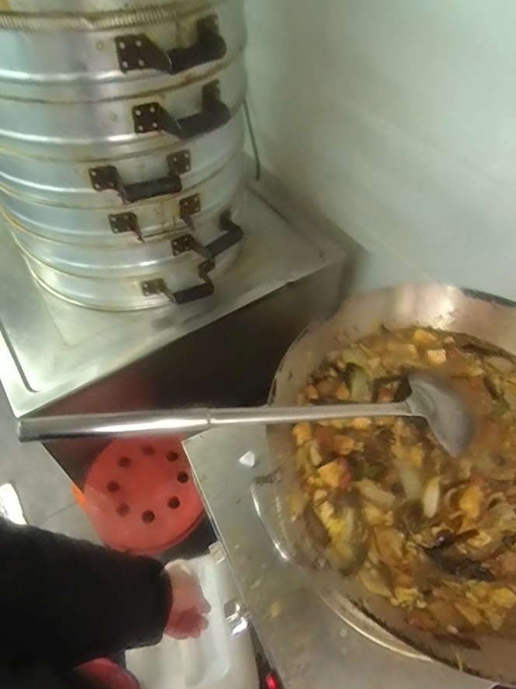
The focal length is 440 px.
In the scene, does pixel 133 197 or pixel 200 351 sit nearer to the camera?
pixel 133 197

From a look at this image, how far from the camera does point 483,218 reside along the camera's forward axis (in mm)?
1021

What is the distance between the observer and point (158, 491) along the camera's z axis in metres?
1.113

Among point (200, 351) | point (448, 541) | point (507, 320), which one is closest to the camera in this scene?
point (448, 541)

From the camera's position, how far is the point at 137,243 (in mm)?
998

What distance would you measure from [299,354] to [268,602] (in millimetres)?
348

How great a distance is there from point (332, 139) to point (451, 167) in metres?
0.384

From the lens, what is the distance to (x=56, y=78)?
70.2cm

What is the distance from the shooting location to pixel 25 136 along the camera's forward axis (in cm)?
82.6

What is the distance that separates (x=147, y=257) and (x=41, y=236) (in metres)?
0.251

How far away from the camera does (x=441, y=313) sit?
0.696 metres

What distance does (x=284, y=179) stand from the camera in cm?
144.1

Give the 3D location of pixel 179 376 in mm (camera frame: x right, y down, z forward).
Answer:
(-251, 103, 1398)

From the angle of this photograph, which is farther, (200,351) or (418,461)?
(200,351)

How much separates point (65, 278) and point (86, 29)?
1.955 feet

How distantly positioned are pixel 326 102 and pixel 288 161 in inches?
8.90

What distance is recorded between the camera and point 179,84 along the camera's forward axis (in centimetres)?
76.5

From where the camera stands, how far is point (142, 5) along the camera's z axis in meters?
0.662

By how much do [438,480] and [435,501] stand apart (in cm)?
2.6

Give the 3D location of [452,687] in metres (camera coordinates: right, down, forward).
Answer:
(0.241, 0.424, 0.544)

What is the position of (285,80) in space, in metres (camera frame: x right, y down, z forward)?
(0.079, -0.756, 1.258)

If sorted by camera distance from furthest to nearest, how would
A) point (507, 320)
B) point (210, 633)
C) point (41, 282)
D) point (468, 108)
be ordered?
point (41, 282)
point (468, 108)
point (210, 633)
point (507, 320)

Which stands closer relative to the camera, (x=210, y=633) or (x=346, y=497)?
(x=346, y=497)
